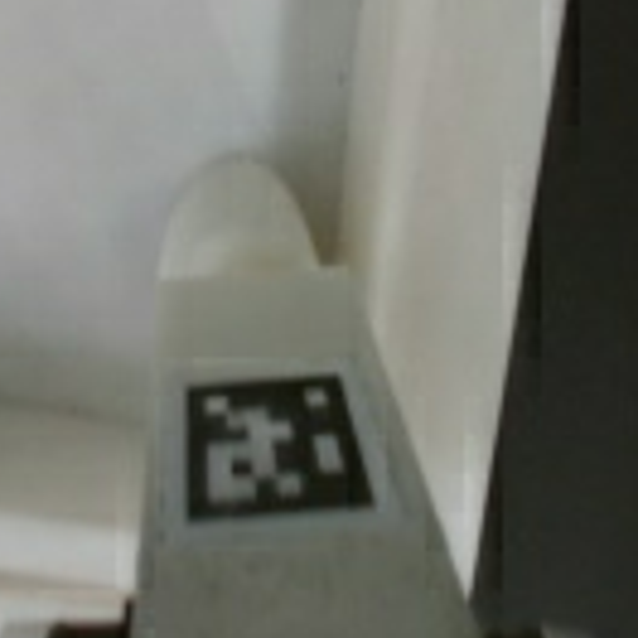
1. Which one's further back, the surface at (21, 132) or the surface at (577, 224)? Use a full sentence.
Of the surface at (21, 132) and the surface at (577, 224), the more distant from the viewpoint is the surface at (577, 224).
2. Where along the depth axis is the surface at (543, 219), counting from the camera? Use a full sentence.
The distance from the camera to the surface at (543, 219) is 16.6 cm.
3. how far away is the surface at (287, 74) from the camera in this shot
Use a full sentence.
Measured from the camera, the surface at (287, 74) is 14.9 cm away.
